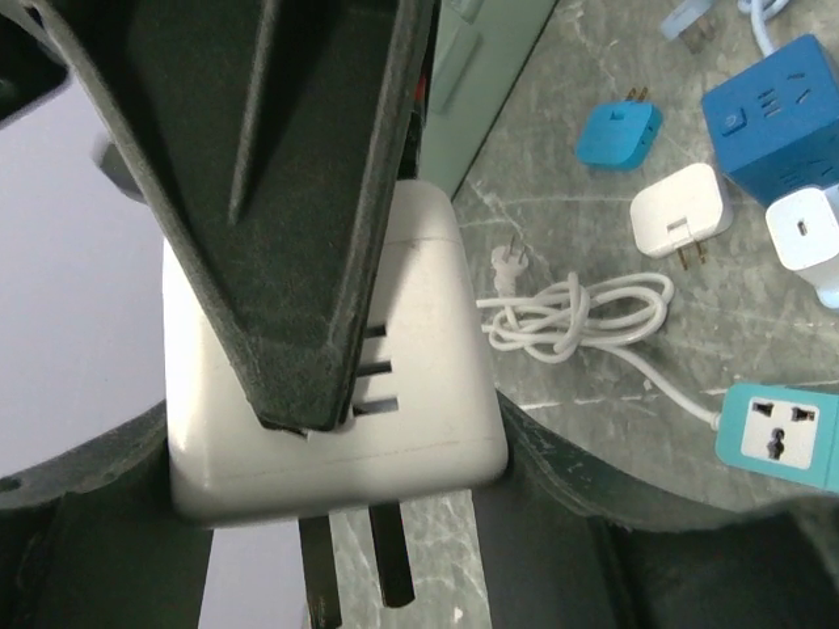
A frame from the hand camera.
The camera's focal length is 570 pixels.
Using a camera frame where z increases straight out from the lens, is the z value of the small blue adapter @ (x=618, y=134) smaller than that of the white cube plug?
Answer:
No
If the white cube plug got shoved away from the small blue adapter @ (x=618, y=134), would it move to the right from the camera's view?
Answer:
No
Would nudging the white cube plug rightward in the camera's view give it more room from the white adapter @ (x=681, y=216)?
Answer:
No
